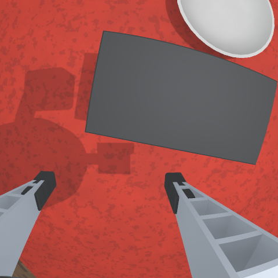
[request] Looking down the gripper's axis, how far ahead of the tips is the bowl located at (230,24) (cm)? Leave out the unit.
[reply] 8.2
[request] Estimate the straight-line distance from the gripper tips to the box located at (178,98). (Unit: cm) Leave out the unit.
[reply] 6.0
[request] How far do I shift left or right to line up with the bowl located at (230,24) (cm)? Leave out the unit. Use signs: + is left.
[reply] -11.7
